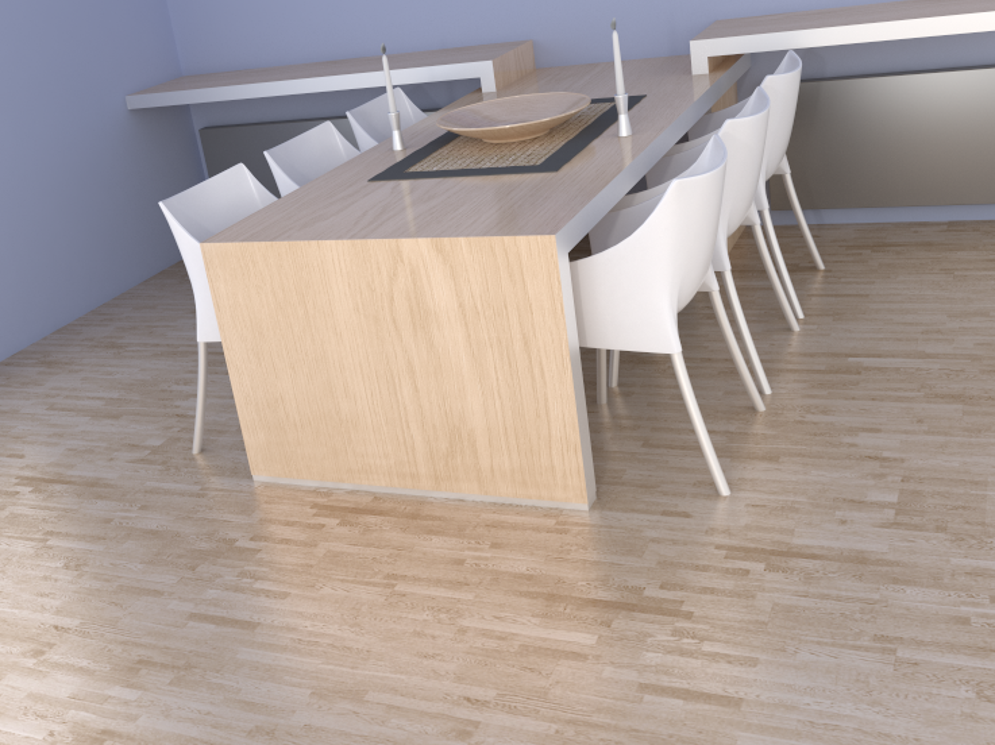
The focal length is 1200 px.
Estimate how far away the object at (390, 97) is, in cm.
388.3
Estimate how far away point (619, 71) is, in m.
3.502
